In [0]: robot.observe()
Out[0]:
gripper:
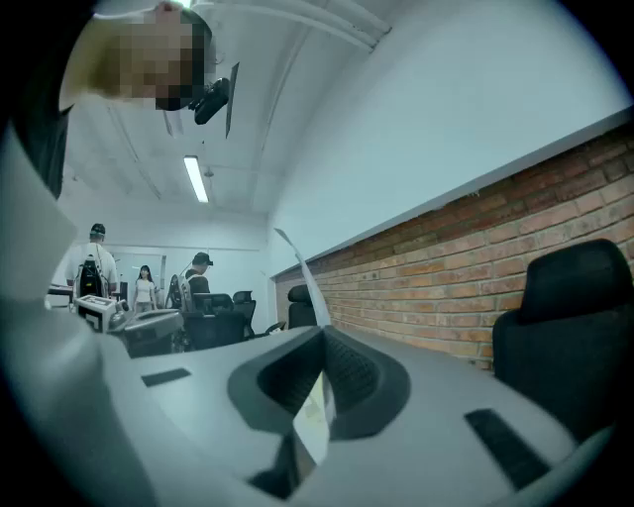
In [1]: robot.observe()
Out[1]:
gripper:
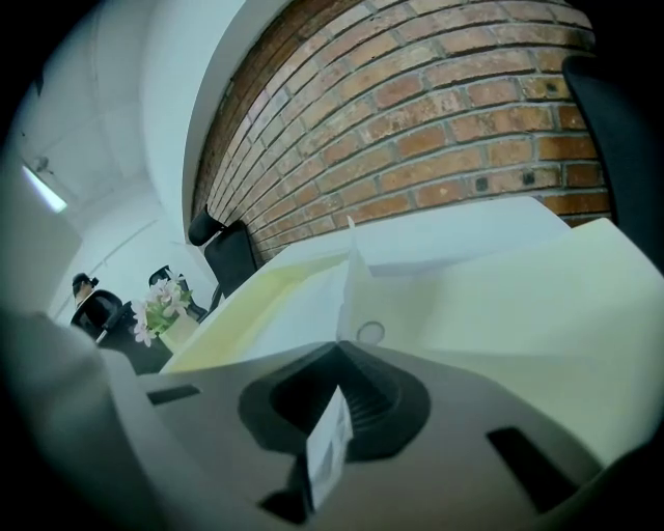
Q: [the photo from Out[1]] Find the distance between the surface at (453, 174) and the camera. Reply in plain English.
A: The surface at (453, 174) sits 260 mm from the camera.
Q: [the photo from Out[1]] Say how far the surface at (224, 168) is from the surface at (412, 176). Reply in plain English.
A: The vector from the surface at (224, 168) to the surface at (412, 176) has a length of 851 mm.
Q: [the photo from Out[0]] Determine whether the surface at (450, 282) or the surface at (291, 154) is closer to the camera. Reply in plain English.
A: Of the surface at (450, 282) and the surface at (291, 154), the one in front from the camera's view is the surface at (450, 282).
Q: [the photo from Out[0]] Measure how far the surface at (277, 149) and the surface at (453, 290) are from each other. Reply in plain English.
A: The distance separating the surface at (277, 149) and the surface at (453, 290) is roughly 2561 mm.
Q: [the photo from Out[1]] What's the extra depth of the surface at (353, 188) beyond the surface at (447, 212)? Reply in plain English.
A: Subtracting the depth of the surface at (447, 212) from that of the surface at (353, 188) gives 109 mm.
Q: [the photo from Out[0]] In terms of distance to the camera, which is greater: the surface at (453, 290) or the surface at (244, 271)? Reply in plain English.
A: From the camera's viewpoint, the farther of the surface at (453, 290) and the surface at (244, 271) is the surface at (244, 271).
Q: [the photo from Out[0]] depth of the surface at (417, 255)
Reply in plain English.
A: The depth at the surface at (417, 255) is 635 mm.
